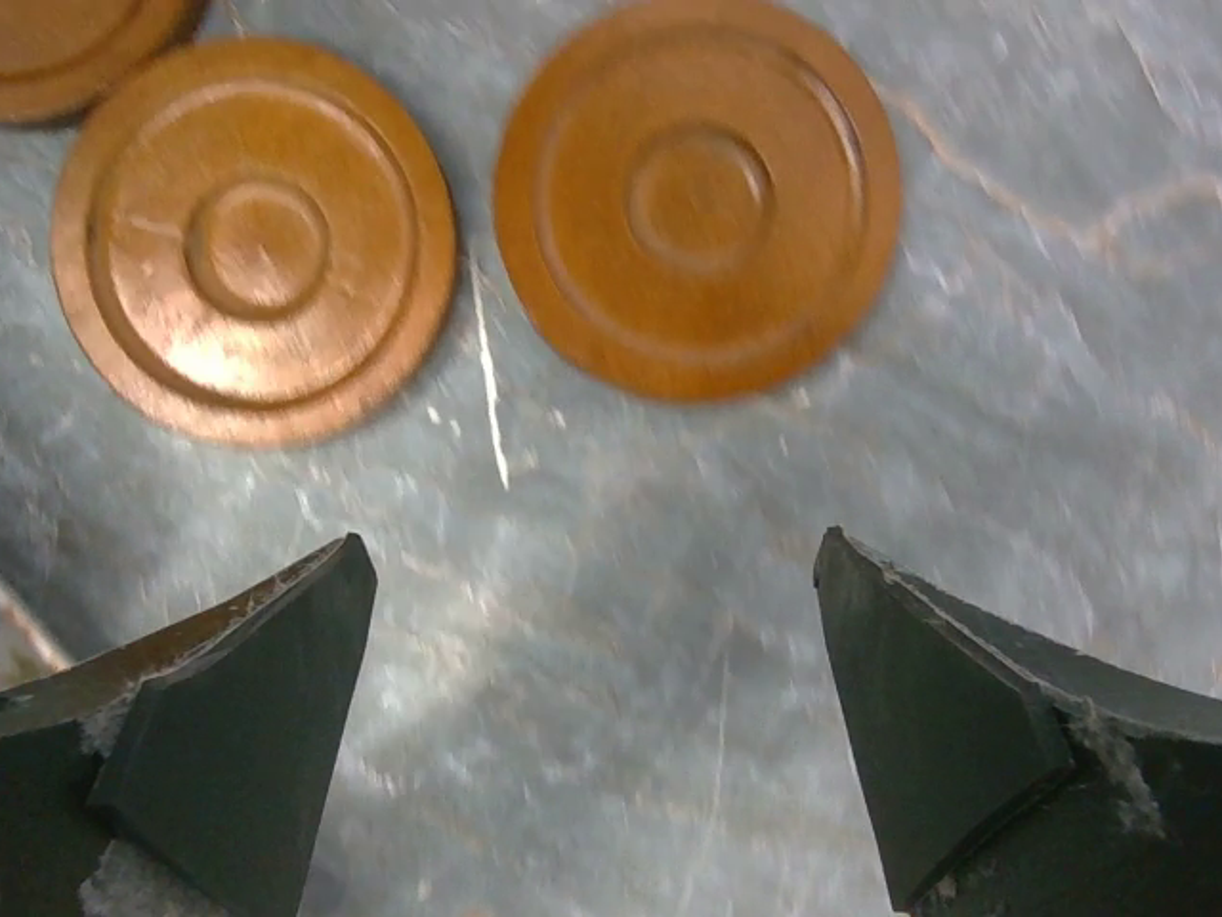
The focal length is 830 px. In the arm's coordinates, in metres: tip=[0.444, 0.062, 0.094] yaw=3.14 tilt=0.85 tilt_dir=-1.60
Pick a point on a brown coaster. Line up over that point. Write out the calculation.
Brown coaster: pixel (252, 211)
Spot straight below the gripper: (587, 509)
Offset right in the picture ≈ -0.091 m
Offset up in the picture ≈ 0.082 m
Picture right, in the arm's axes = (cos(yaw), sin(yaw)) = (cos(3.14), sin(3.14)) = (-1.000, 0.002)
Picture up, in the arm's axes = (-sin(yaw), cos(yaw)) = (-0.002, -1.000)
Move = offset right × picture right + offset up × picture up = -0.091 × (-1.000, 0.002) + 0.082 × (-0.002, -1.000) = (0.091, -0.082) m
New position = tip + move = (0.444, 0.062) + (0.091, -0.082) = (0.535, -0.020) m
Distance to move = √(0.091² + (-0.082)²) = 0.122 m
Lined up before moving (within 0.02 m)? 0.122 ≥ 0.02, so no
